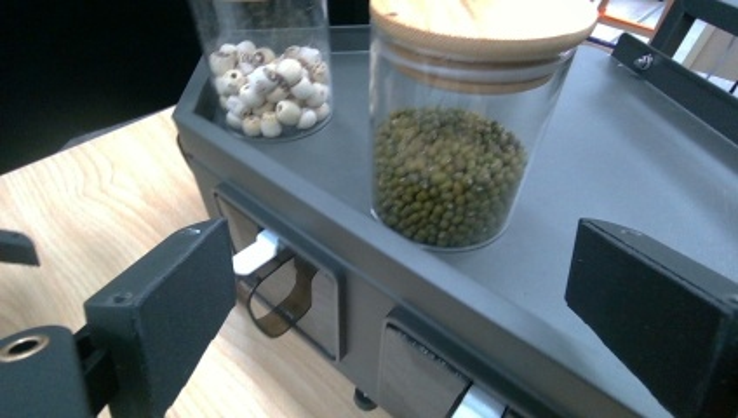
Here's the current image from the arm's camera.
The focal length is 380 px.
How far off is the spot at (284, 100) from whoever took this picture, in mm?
189 millimetres.

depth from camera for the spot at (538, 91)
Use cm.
11.1 centimetres.

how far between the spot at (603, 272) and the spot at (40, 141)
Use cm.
63.2 centimetres.

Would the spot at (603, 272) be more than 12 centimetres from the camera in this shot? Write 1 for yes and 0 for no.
0

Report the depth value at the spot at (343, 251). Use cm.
13.5 centimetres.

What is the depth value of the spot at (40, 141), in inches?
19.2 inches.

